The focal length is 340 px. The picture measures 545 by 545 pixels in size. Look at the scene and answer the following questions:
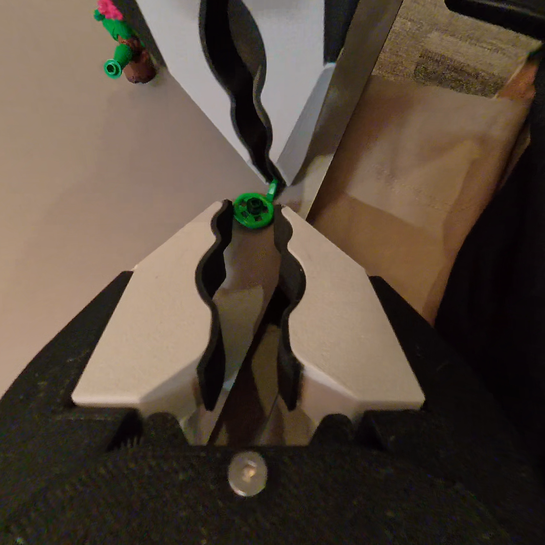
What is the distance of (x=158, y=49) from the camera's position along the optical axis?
0.106m

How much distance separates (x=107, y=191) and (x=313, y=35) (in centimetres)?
11.1

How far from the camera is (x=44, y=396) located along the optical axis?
6.4 cm

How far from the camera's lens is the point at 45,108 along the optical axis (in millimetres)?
155

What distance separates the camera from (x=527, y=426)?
0.130m

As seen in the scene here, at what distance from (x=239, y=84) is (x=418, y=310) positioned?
0.129 meters

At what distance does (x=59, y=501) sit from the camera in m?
0.048

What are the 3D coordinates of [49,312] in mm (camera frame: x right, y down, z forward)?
(-92, 15, 135)

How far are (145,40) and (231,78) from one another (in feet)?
0.102

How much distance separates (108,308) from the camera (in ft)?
0.271

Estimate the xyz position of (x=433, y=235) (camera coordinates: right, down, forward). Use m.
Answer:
(0.080, -0.021, 0.173)

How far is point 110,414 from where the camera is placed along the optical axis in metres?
0.063

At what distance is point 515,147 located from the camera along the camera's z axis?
0.192m

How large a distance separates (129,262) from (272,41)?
0.333ft

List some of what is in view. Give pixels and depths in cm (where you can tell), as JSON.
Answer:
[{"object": "pink flower", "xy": [110, 9]}, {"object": "grey table", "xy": [26, 233], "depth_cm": 14.1}, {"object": "stem", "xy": [272, 188], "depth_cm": 15.0}]
